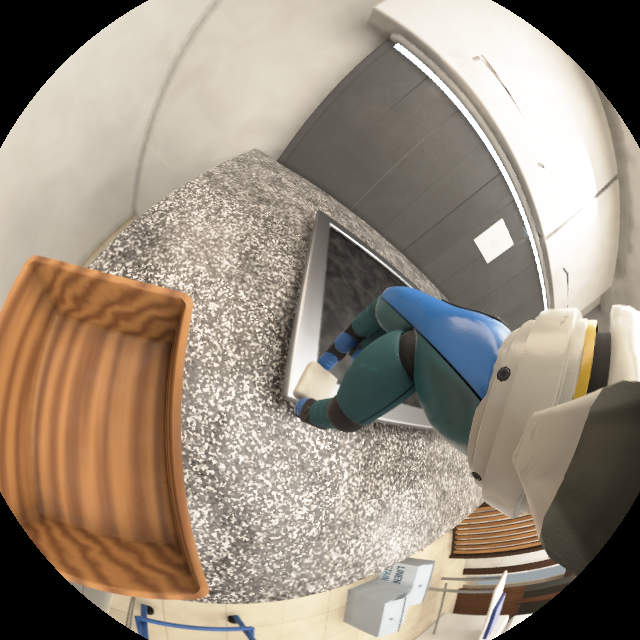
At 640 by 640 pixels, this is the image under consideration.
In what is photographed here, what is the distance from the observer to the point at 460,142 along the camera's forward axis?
68.3 centimetres

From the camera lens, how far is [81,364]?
169 millimetres

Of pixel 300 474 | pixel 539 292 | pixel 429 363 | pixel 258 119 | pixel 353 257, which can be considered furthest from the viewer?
pixel 539 292

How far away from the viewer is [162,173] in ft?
3.160

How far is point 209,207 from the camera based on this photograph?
1.560ft

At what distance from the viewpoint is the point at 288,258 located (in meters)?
0.566

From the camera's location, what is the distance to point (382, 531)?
1.022 ft

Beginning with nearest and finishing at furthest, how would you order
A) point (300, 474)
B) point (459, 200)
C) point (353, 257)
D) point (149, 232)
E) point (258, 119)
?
point (300, 474) → point (149, 232) → point (353, 257) → point (258, 119) → point (459, 200)

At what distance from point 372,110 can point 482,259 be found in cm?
120.0

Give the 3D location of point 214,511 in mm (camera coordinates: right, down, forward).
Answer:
(-149, 270, 199)

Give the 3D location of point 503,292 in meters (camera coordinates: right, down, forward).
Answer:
(1.583, -0.237, 1.412)

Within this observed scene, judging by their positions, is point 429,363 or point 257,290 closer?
point 429,363

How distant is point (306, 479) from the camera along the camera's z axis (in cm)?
30.7

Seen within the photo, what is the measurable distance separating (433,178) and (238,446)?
133.5cm

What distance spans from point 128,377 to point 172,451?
0.521 feet

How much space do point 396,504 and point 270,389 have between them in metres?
0.421

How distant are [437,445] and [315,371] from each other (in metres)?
0.680

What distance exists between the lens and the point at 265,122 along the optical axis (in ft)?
2.616

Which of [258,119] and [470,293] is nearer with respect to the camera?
[258,119]

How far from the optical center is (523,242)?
3.350ft

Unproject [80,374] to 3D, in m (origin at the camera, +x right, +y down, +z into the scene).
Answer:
(-0.331, 0.075, 0.163)

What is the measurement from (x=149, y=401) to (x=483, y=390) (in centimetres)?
34.3

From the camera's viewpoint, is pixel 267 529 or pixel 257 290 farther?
pixel 257 290
